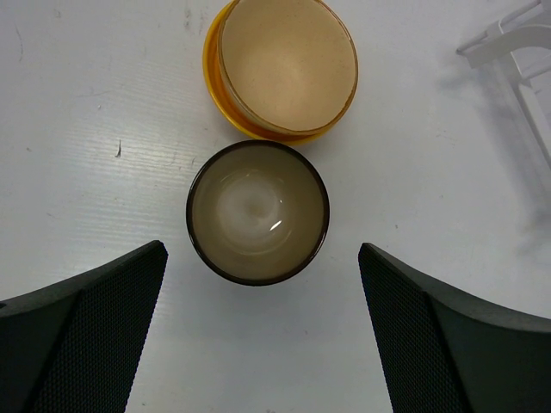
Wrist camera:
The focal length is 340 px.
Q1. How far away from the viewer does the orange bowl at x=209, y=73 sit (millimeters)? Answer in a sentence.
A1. The orange bowl at x=209, y=73 has a depth from the camera of 256 millimeters.

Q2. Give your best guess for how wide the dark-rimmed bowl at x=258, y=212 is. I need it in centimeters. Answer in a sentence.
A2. The estimated width of the dark-rimmed bowl at x=258, y=212 is 11.1 centimeters.

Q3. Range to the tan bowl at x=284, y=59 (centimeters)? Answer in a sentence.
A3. Relative to the camera, the tan bowl at x=284, y=59 sits at a depth of 30.0 centimeters.

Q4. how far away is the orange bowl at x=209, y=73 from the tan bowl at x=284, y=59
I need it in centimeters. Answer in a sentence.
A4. The tan bowl at x=284, y=59 and the orange bowl at x=209, y=73 sit about 7.9 centimeters from each other.

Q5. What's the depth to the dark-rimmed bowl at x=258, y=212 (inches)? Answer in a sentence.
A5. The estimated depth of the dark-rimmed bowl at x=258, y=212 from the camera is 12.1 inches.

